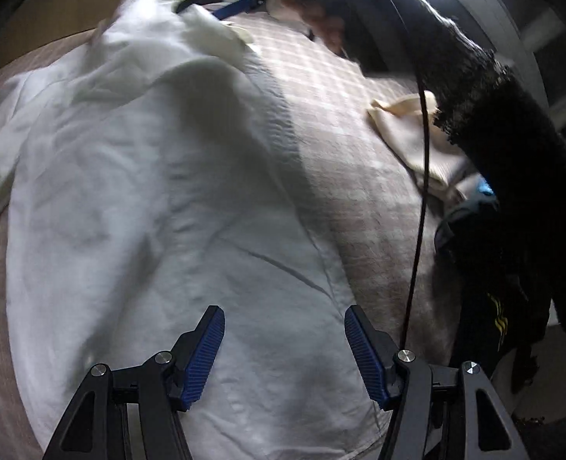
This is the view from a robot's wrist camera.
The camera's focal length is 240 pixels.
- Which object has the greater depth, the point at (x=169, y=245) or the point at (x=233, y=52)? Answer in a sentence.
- The point at (x=233, y=52) is farther.
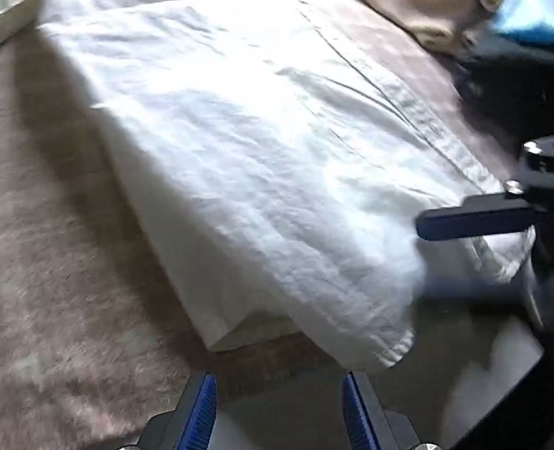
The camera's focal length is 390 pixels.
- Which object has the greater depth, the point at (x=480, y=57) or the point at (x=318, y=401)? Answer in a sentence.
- The point at (x=480, y=57) is farther.
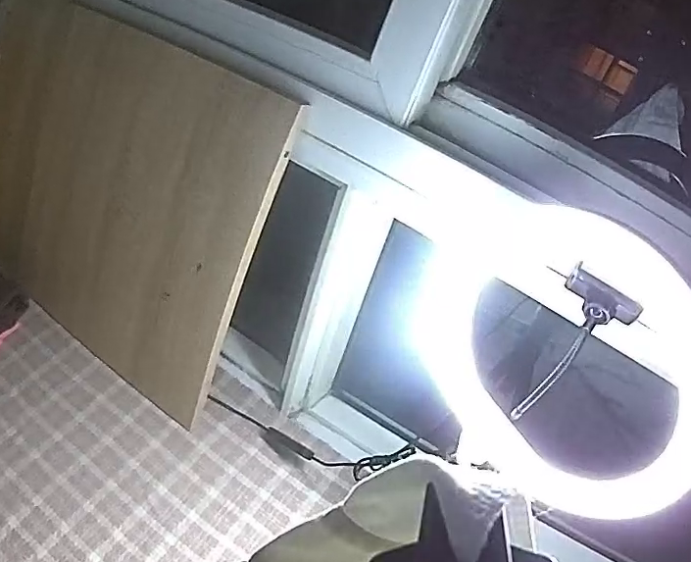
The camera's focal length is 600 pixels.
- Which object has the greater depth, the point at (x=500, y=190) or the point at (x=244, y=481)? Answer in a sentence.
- The point at (x=244, y=481) is farther.
